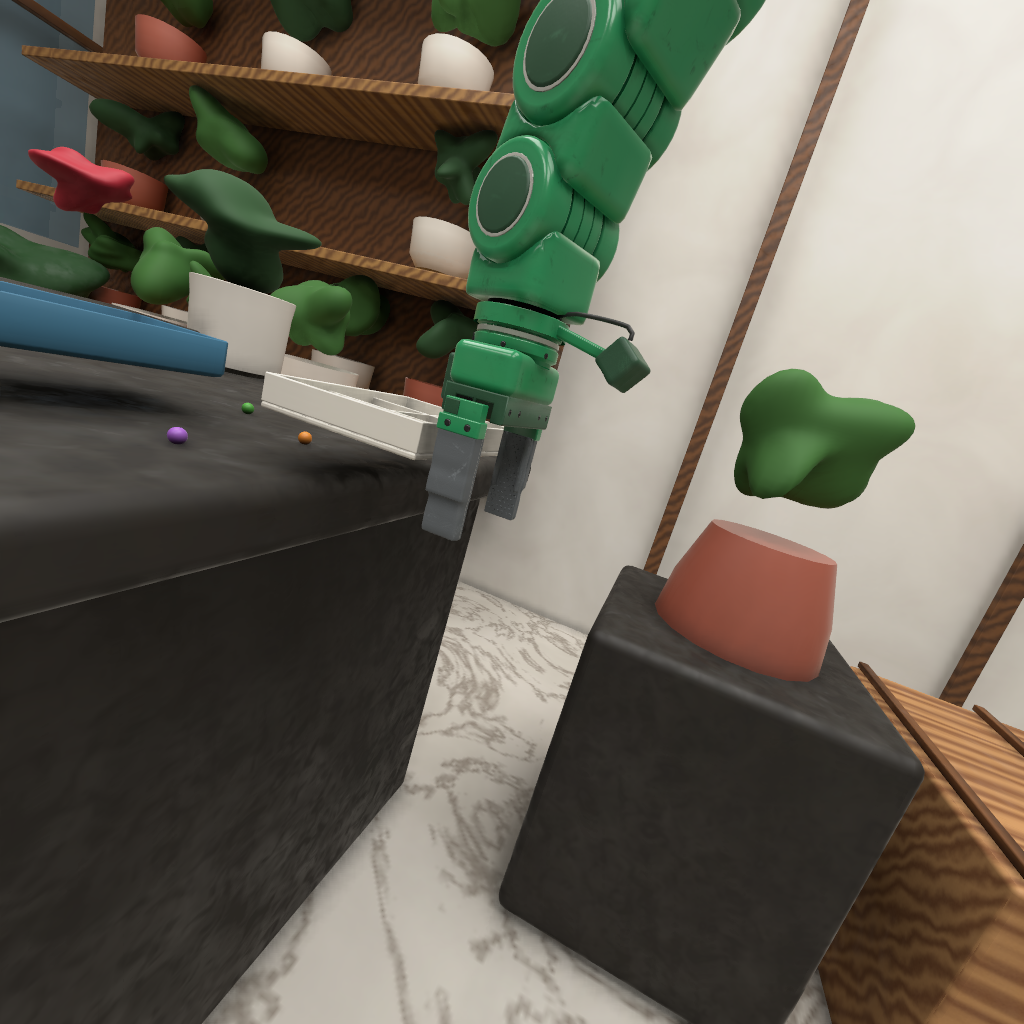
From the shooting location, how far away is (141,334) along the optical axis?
387mm

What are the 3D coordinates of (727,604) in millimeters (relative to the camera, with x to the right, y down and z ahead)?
(333, 143, 752)

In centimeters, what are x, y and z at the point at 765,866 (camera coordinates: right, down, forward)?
(35.4, 49.5, 68.0)

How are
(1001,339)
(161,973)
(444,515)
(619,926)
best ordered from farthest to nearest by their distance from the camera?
(1001,339)
(619,926)
(161,973)
(444,515)

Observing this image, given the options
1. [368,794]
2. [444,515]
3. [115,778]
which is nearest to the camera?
[444,515]

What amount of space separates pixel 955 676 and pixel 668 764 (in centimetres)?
144.6

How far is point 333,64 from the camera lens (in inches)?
73.46

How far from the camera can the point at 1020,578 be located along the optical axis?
56.98 inches

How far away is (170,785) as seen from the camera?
0.419 meters

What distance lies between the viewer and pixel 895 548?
1.613 meters

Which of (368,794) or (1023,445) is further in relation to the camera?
(1023,445)

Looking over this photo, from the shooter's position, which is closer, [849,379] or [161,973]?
[161,973]

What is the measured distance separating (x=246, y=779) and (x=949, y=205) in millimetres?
2205

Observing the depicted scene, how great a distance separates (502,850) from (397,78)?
8.004ft

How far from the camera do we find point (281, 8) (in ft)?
5.743

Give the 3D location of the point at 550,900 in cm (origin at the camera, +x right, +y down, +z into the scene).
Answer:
(6.4, 64.1, 80.3)

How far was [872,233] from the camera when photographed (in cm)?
152.7

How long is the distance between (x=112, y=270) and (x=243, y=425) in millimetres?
2776

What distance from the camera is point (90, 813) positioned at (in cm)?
35.6

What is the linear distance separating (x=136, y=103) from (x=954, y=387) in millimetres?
3407

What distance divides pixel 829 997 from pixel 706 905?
38.6 centimetres

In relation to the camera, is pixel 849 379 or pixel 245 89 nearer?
pixel 849 379

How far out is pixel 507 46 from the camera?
1647 mm
